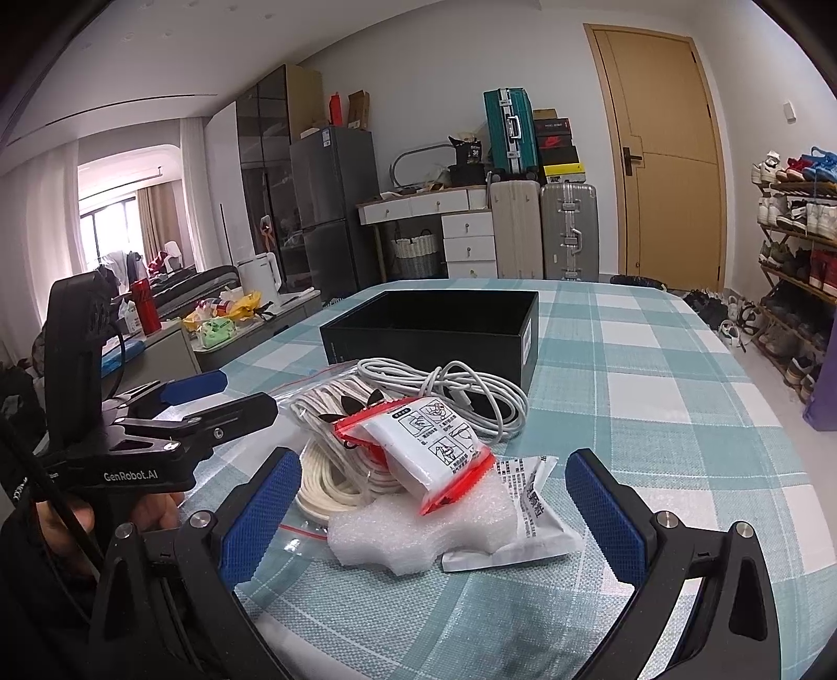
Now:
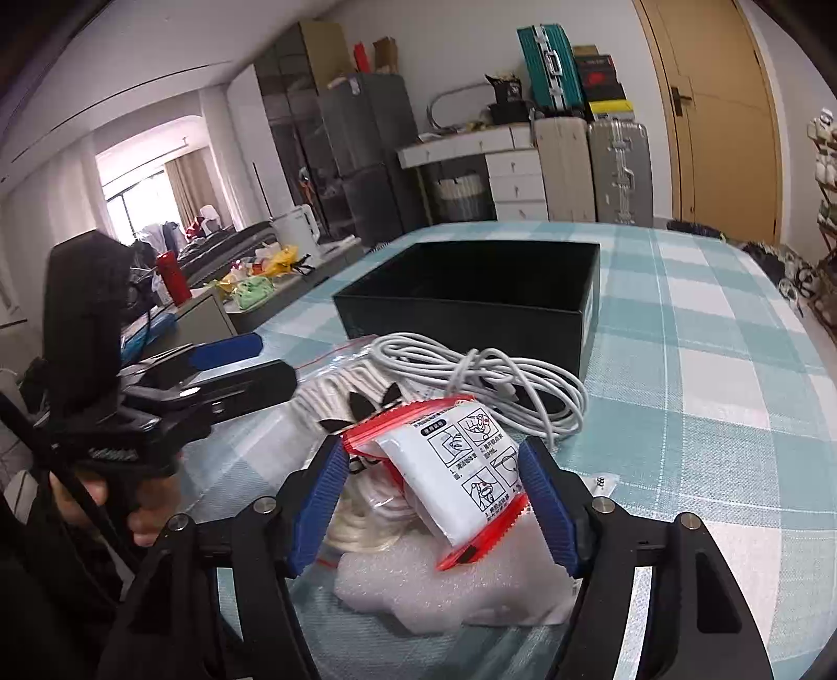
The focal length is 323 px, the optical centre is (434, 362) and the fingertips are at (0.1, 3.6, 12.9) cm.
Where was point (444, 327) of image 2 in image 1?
[414, 353]
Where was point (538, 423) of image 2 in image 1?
[491, 425]
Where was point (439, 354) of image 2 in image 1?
[410, 372]
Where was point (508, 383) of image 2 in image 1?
[464, 391]
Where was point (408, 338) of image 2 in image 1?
[385, 361]
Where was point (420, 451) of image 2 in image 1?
[395, 429]
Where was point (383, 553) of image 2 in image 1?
[366, 509]
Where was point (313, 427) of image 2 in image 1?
[313, 421]
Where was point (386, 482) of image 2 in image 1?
[368, 459]
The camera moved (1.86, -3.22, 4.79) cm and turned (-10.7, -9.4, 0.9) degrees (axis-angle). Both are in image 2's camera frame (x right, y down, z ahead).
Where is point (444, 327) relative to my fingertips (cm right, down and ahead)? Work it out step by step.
In image 1: (414, 353)
Lens distortion: small
Corrected for the turn = (414, 353) rotated by (10.7, 9.4, -0.9) degrees = (467, 291)
Shift in y = 291 - 327 = -36 px
Pixels from centre = 291 - 362 = -71 px
Depth = (focal length · move down - pixels from centre · move ahead) / shift = (323 · (-3.22) - (-71) · 4.79) / (-36) = (-1040.06 - (-340.09)) / (-36) = -699.97 / (-36) = 19.4 cm
Right of the camera = (x - centre x) · depth / focal length = (444 - 434) · 19.4 / 323 = 0.6 cm
Down from the camera = (y - centre y) · depth / focal length = (327 - 362) · 19.4 / 323 = -2.1 cm
From the fingertips = (right, down, depth) - fingertips = (0.6, -2.1, 19.4) - (0.1, 3.6, 12.9) = (0.5, -5.7, 6.5) cm
Between the fingers? no
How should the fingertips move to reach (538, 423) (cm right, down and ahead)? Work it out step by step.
In image 1: (491, 425)
Lens distortion: small
Corrected for the turn = (491, 425) rotated by (10.7, 9.4, -0.9) degrees = (547, 364)
Shift in y = 364 - 423 = -59 px
Pixels from centre = 364 - 362 = 2 px
Depth = (focal length · move down - pixels from centre · move ahead) / shift = (323 · (-3.22) - 2 · 4.79) / (-59) = (-1040.06 - 9.58) / (-59) = -1049.64 / (-59) = 17.8 cm
Right of the camera ≈ 6.0 cm
Down from the camera ≈ 3.6 cm
From the fingertips = (right, down, depth) - fingertips = (6.0, 3.6, 17.8) - (0.1, 3.6, 12.9) = (5.9, 0.0, 4.9) cm
Between the fingers? no
